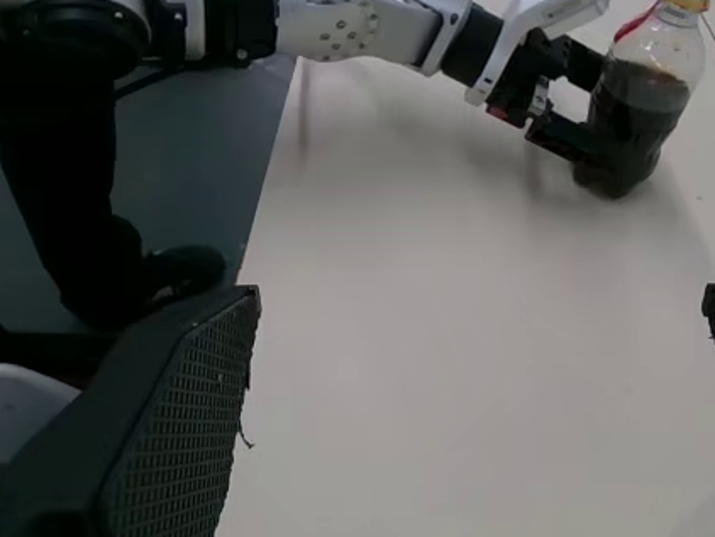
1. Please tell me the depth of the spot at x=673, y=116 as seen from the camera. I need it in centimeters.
39.9
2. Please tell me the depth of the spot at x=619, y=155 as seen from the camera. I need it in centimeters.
42.2
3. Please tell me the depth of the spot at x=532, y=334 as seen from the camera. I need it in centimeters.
38.0
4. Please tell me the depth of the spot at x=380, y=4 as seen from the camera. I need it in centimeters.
38.8
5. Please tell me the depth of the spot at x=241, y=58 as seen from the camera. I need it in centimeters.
39.2
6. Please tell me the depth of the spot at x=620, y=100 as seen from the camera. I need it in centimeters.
39.6
